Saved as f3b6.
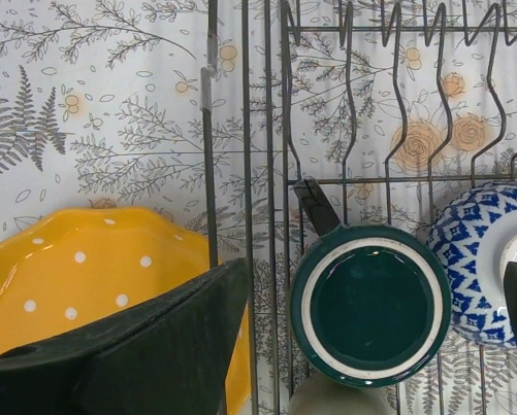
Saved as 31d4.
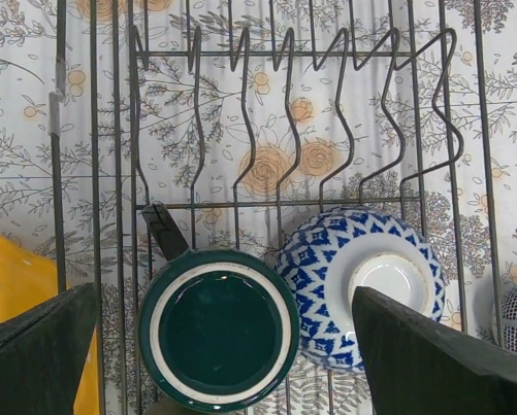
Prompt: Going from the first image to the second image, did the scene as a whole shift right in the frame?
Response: no

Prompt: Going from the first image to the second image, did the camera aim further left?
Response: no

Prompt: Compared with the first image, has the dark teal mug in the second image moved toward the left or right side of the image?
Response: left

